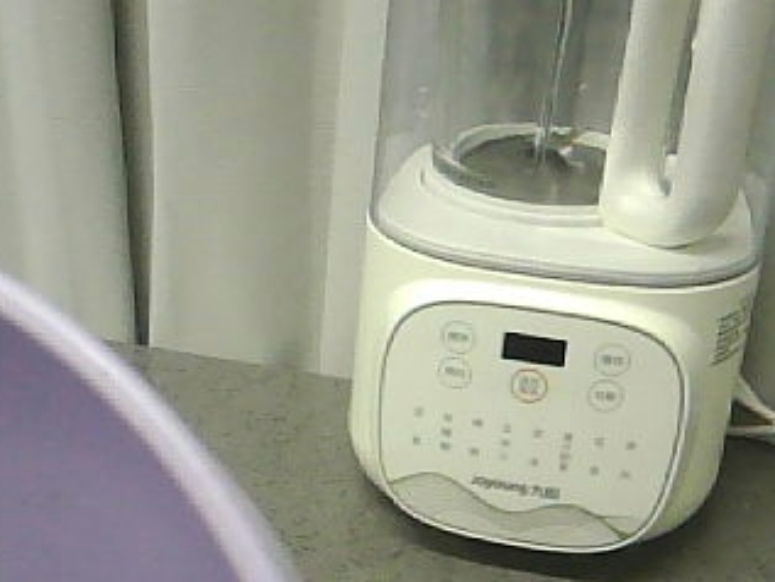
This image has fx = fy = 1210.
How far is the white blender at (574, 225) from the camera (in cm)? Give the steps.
True size ≈ 19.1 cm
Opposite edges: (373, 205), (762, 244)
Apparent size = sqrt((762 - 373)^2 + (244 - 205)^2) = 391 px
Depth = focal length * true size / apparent size = 1210 * 19.1 / 391 = 59.1 cm
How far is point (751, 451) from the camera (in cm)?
75.4
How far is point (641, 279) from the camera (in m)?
0.557
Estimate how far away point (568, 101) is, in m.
0.605
